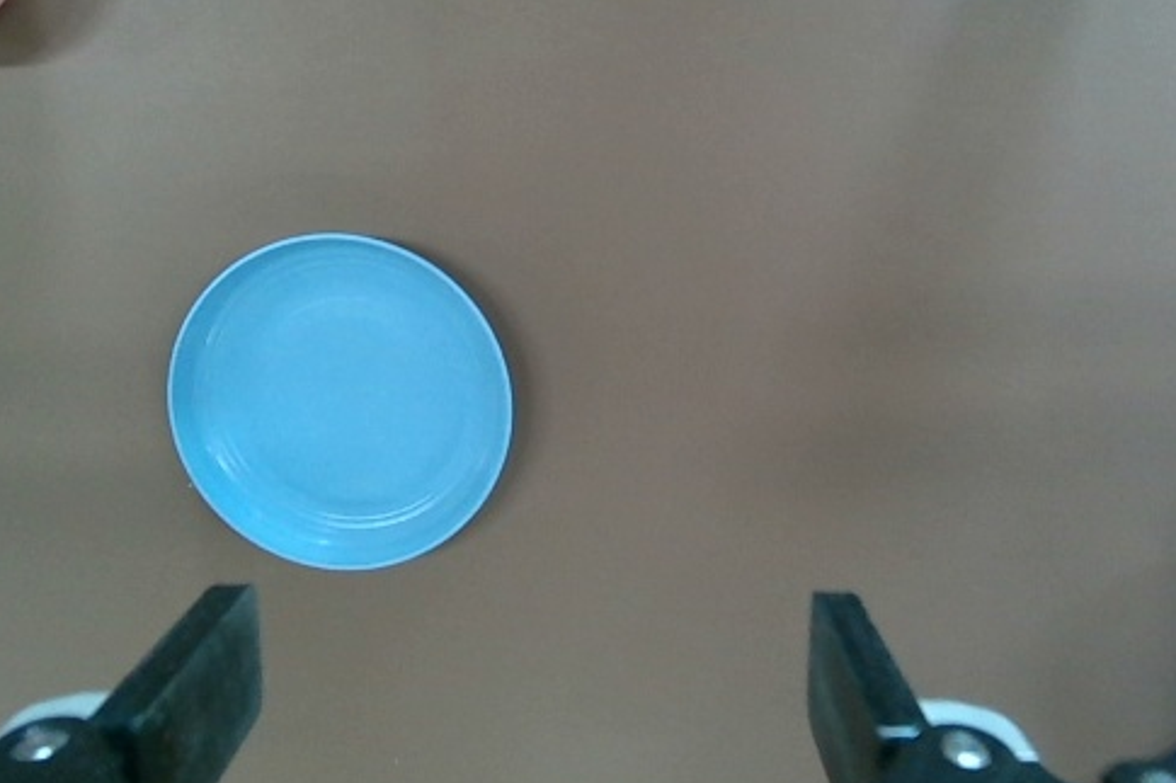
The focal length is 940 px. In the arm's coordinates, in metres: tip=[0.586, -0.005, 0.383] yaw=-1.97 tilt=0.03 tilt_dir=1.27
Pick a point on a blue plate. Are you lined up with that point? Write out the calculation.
Blue plate: at (338, 376)
Where the gripper would land: (601, 296)
Offset right in the picture ≈ -0.156 m
Offset up in the picture ≈ -0.047 m
Picture right, in the arm's axes = (cos(yaw), sin(yaw)) = (cos(-1.97), sin(-1.97)) = (-0.389, -0.921)
Picture up, in the arm's axes = (-sin(yaw), cos(yaw)) = (0.921, -0.389)
Move = offset right × picture right + offset up × picture up = -0.156 × (-0.389, -0.921) + (-0.047) × (0.921, -0.389) = (0.017, 0.162) m
Target = tip + move = (0.586, -0.005) + (0.017, 0.162) = (0.603, 0.157) m
Distance to move = √(0.017² + 0.162²) = 0.163 m
Lined up (within 0.02 m)? 0.163 ≥ 0.02, so no
